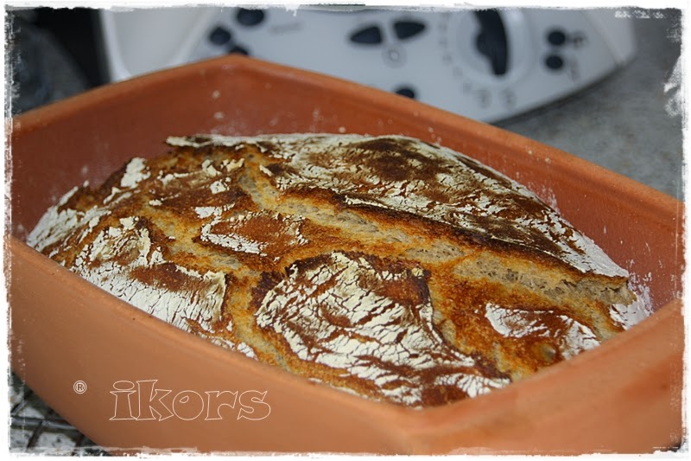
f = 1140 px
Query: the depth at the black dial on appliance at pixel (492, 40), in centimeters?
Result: around 65.6 cm
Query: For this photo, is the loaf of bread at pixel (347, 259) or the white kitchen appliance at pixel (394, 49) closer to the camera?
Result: the loaf of bread
